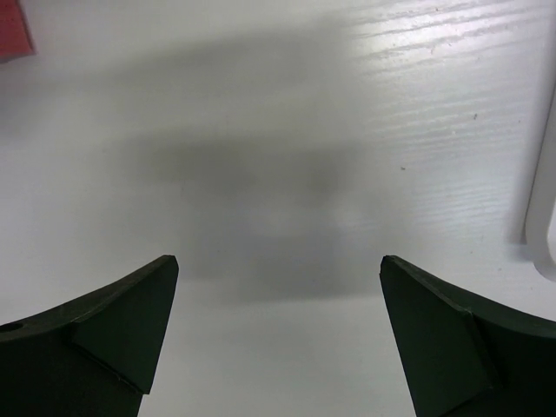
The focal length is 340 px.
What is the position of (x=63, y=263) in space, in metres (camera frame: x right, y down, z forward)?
(-0.153, 0.035, 0.235)

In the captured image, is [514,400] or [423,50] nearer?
[514,400]

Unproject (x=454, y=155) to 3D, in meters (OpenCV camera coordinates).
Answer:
(0.088, -0.029, 0.176)

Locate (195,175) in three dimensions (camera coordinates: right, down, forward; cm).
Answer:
(-5.1, -2.1, 19.7)

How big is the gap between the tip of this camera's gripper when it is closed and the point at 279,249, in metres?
0.061

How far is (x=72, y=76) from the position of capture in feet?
0.595

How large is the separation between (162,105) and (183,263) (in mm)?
99

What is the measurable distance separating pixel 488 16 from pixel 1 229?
0.310 meters

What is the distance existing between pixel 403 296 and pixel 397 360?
0.458ft

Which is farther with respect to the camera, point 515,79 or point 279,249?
point 279,249

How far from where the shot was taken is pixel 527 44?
153mm

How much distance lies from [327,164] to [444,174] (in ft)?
0.202

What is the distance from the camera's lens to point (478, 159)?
0.175 metres

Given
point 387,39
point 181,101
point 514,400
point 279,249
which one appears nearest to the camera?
point 514,400

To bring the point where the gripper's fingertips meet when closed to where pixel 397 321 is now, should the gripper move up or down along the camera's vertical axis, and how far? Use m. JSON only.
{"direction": "down", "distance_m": 0.019}

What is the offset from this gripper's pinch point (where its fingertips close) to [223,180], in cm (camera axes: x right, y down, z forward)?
(-3.2, -4.0, 4.7)

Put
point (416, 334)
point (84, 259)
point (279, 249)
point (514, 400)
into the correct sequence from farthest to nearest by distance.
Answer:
point (84, 259) → point (279, 249) → point (416, 334) → point (514, 400)

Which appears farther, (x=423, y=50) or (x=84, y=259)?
(x=84, y=259)

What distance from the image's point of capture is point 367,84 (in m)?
0.167

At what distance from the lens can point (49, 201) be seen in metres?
0.216

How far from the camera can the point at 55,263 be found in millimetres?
236

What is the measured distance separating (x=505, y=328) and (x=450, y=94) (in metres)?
0.130

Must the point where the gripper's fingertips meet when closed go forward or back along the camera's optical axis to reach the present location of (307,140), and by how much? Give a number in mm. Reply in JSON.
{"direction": "forward", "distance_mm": 32}

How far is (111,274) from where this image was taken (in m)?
0.234

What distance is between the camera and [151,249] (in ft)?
0.725

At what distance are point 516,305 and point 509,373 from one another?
17.4 cm

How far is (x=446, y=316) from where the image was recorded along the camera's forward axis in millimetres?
91
